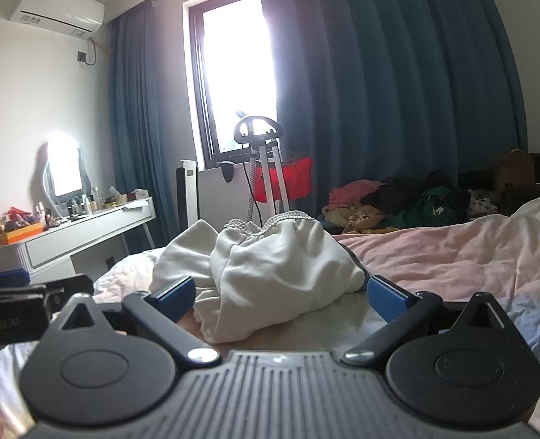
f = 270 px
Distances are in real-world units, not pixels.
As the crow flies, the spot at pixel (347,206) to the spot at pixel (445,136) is 2.7 ft.
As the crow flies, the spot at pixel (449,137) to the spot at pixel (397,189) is 1.9 ft.
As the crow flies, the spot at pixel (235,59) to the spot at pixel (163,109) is 2.2 ft.
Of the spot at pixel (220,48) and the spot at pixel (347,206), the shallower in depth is the spot at pixel (347,206).
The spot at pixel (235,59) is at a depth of 5.7 ft.
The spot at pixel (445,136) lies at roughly 4.6 ft from the camera.
